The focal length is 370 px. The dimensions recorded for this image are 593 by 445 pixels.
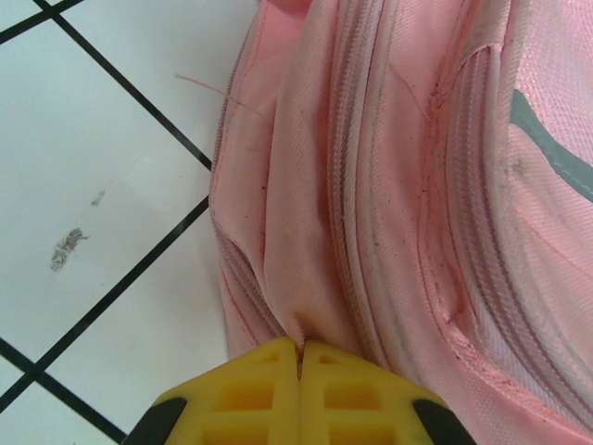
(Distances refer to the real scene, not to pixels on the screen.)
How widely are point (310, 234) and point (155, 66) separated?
4.86 inches

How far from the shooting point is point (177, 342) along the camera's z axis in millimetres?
144

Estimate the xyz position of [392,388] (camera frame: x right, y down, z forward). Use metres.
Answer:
(0.018, 0.030, 0.067)

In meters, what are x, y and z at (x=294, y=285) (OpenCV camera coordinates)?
(0.000, 0.014, 0.088)

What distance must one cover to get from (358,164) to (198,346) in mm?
102

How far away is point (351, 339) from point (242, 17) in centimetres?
17.1

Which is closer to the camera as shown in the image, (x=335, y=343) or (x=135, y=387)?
(x=335, y=343)

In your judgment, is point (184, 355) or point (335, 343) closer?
point (335, 343)

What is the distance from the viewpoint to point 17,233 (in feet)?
0.428

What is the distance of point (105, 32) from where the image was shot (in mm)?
157

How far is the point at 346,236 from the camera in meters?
0.087

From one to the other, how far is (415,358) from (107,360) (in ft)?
0.362

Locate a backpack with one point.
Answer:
[417,185]

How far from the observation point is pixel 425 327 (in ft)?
0.289

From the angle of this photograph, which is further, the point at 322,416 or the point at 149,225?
the point at 149,225

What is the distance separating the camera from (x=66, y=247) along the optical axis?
0.136m

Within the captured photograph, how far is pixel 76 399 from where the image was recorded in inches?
5.03

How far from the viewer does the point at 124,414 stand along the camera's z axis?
13.2cm
